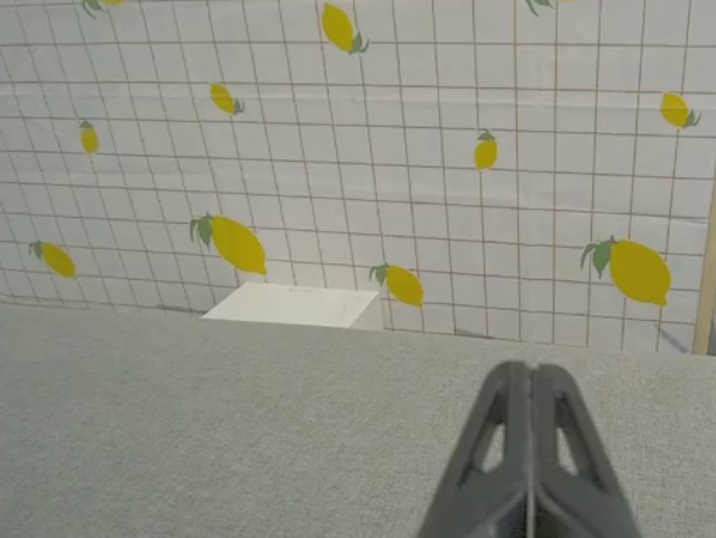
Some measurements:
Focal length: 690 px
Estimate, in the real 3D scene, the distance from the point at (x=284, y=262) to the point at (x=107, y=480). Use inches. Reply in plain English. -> The 3D distance between the point at (x=284, y=262) and the point at (x=107, y=480) comes to 29.7 inches.
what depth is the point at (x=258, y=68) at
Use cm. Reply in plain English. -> The estimated depth of the point at (x=258, y=68) from the camera is 98.0 centimetres.
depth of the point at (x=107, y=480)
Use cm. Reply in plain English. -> In camera coordinates, the point at (x=107, y=480) has a depth of 35.1 centimetres.
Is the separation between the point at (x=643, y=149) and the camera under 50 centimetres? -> no
